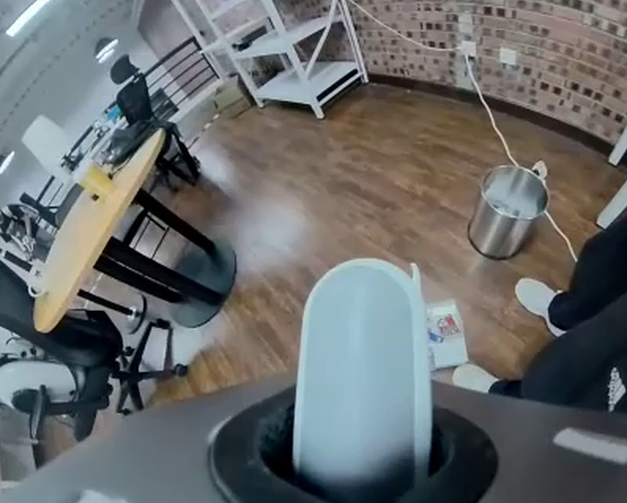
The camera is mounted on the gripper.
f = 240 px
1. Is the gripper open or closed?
Can't tell; its jaws aren't clearly visible
2. What is the distance between the camera and pixel 200,93 in cm?
approx. 364.5 cm
3. Which is nearer to the camera, would you say: pixel 558,229 or pixel 255,122?
pixel 558,229
4. How far off is the white package @ 446,327 from whoever took this picture in cm?
approx. 76.5 cm
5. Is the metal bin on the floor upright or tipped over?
Upright
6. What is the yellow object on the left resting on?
The round wooden table
